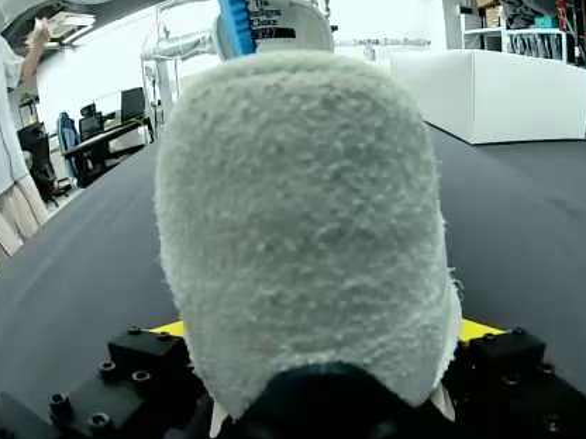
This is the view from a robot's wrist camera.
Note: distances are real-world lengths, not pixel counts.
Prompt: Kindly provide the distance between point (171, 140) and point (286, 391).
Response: 5.7 cm

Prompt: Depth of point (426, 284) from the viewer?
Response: 5.8 cm

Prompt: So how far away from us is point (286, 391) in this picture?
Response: 5.5 cm

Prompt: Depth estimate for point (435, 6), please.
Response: 346.2 cm

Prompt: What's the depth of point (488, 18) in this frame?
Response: 294.3 cm

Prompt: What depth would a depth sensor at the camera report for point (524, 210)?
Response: 19.9 cm

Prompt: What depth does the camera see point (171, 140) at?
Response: 5.5 cm

